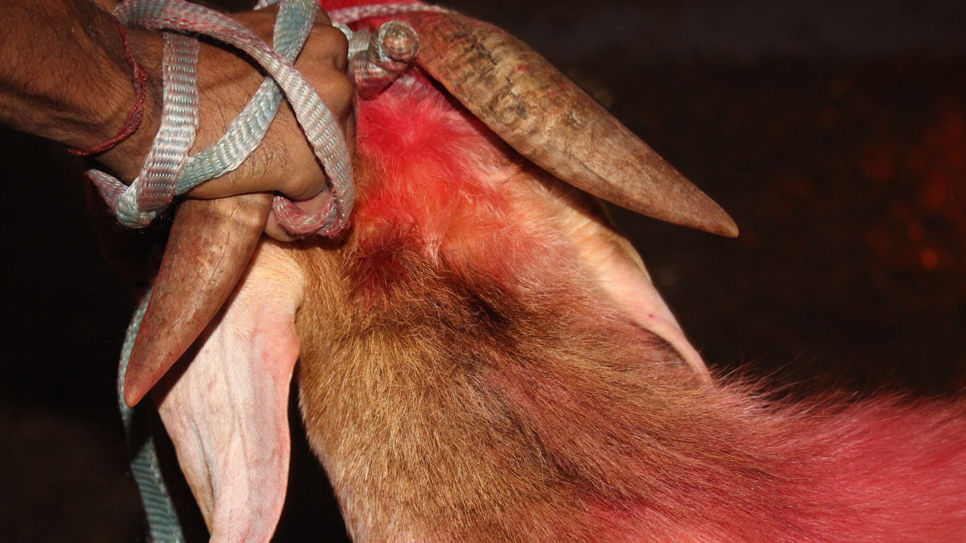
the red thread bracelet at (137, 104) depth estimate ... 47.0 cm.
